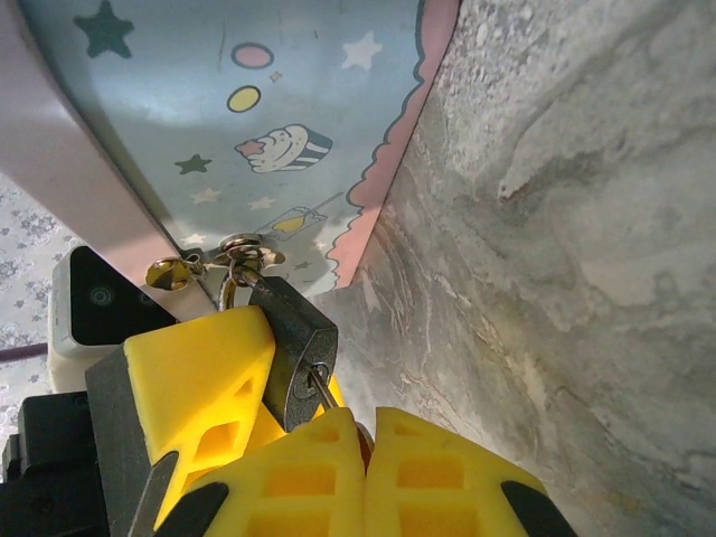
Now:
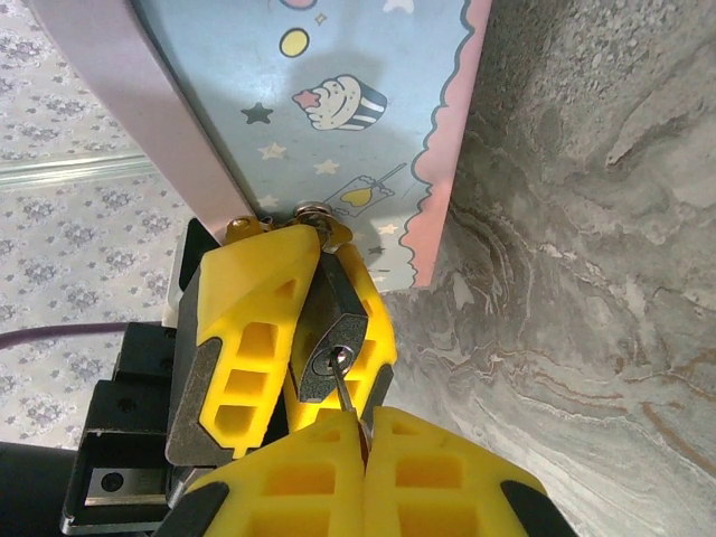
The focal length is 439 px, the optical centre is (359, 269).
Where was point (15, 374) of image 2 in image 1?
out of view
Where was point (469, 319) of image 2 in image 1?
[379, 326]
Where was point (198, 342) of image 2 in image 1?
moved
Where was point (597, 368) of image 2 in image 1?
[497, 443]
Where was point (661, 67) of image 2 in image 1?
[566, 64]
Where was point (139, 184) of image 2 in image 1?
hidden
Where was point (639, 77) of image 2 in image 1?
[536, 74]
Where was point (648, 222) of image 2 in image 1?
[549, 295]
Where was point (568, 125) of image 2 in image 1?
[454, 127]
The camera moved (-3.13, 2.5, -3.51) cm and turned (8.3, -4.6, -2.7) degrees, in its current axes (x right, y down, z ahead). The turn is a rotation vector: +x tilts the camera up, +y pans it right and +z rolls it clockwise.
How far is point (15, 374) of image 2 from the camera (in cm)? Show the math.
In image 1: out of view, so can't triangulate
Estimated depth ≈ 69.5 cm
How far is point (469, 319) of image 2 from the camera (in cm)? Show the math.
In image 1: (379, 326)
Lens distortion: small
Without the rotation = (379, 326) rotated by (-8.3, 4.6, 2.7) degrees = (411, 395)
Shift in y = 395 − 319 = 76 px
Pixels from centre = 395 − 269 = 126 px
Depth = (focal length × move down − pixels from centre × move ahead) ÷ shift = (439 × 2.5 − 126 × (-3.51)) ÷ 76 = (1097.5 − (-442.26)) ÷ 76 = 1539.76 ÷ 76 = 20.3 cm
